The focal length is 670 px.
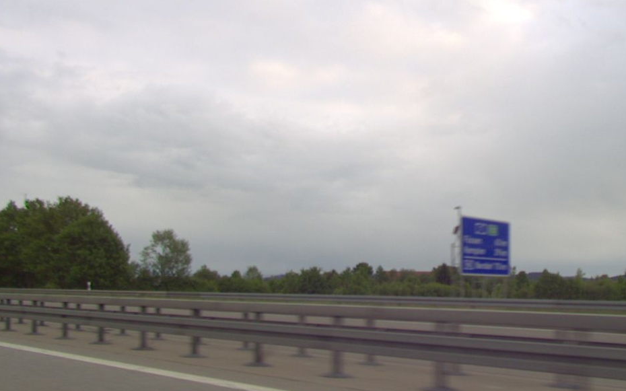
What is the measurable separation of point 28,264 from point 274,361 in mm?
68632

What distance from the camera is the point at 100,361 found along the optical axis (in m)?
12.6

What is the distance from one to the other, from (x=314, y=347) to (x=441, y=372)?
10.4 ft

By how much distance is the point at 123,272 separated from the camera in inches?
2635

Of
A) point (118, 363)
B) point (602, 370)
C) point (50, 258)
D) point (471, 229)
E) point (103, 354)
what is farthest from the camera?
point (50, 258)

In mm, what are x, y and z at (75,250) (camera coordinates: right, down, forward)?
(-21653, 5169, 65816)

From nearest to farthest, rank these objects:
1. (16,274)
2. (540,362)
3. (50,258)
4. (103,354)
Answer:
(540,362) → (103,354) → (50,258) → (16,274)

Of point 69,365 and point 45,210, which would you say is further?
point 45,210

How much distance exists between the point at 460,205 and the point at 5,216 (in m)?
66.1

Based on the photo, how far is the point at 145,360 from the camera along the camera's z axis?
41.4 feet

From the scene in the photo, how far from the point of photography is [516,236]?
3000cm

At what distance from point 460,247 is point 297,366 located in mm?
18111

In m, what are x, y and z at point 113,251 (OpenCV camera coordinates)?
(-18.52, 5.28, 66.66)

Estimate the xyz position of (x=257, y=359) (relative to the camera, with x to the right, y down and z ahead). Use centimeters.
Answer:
(-109, 322, 1361)

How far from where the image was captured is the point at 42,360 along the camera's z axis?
13.1 metres

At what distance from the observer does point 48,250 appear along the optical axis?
73.5m

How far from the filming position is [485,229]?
1158 inches

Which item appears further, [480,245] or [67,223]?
[67,223]

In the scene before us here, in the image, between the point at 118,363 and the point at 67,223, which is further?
the point at 67,223

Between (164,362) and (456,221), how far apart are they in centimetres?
1906

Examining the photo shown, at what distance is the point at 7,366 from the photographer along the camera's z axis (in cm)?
1225

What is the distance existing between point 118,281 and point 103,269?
2016mm

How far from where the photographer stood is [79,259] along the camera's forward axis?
215 feet
